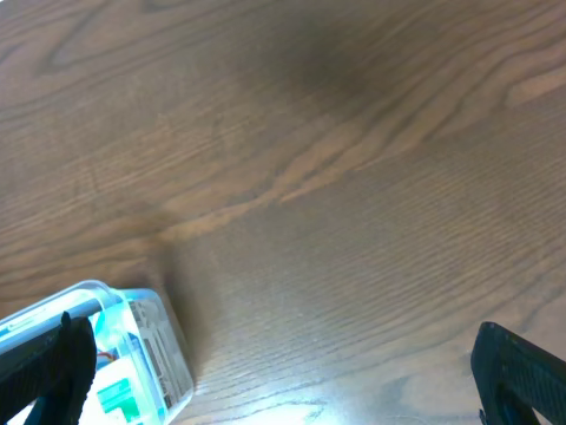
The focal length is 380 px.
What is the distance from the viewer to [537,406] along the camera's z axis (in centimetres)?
7.3

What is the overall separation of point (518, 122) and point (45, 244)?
1.548 ft

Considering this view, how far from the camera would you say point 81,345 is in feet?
0.272

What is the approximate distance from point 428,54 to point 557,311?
0.249 meters

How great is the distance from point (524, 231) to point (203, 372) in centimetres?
31.0

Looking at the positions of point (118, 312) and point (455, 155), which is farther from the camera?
point (455, 155)

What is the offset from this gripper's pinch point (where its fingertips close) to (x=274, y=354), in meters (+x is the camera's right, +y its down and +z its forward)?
(-0.008, 0.094, 0.250)

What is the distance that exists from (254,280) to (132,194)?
152mm

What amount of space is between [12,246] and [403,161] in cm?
40.7

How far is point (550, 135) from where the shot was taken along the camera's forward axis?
0.330 metres

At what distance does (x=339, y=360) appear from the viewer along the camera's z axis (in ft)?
1.103

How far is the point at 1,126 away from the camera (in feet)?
1.377

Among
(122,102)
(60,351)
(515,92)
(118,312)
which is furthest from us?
(122,102)

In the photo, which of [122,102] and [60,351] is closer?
[60,351]

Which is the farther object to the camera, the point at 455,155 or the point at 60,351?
the point at 455,155

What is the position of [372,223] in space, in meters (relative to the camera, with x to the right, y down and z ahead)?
(0.080, 0.010, 0.345)

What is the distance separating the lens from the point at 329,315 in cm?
34.2

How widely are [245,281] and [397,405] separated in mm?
169

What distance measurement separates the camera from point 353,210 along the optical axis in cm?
34.9

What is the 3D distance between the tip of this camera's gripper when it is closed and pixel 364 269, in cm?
25.8

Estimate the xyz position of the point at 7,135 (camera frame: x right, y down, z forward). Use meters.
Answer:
(-0.303, -0.085, 0.417)

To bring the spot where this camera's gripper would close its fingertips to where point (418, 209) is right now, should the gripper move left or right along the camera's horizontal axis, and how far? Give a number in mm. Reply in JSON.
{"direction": "right", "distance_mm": 120}

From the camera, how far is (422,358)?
1.067ft

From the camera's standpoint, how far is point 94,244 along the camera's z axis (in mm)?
386

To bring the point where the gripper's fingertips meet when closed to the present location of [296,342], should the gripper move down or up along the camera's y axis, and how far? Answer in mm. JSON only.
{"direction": "down", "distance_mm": 82}

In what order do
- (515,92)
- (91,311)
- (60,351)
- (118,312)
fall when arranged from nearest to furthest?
(60,351), (91,311), (118,312), (515,92)

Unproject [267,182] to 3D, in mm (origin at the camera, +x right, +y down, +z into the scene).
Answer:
(-15, -29, 365)
